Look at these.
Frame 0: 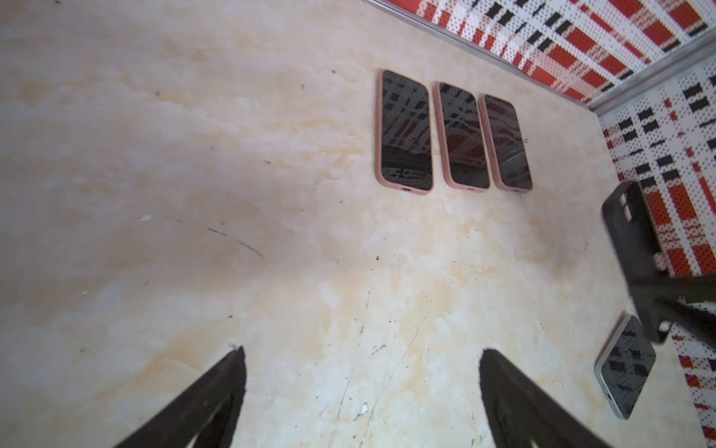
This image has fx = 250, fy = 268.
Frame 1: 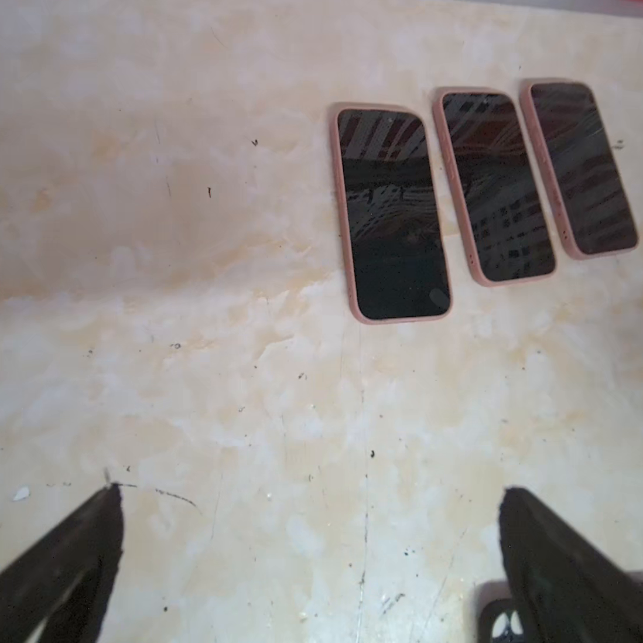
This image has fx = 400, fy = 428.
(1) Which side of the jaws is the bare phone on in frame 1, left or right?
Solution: right
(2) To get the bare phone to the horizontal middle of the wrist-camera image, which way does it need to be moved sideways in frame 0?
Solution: left
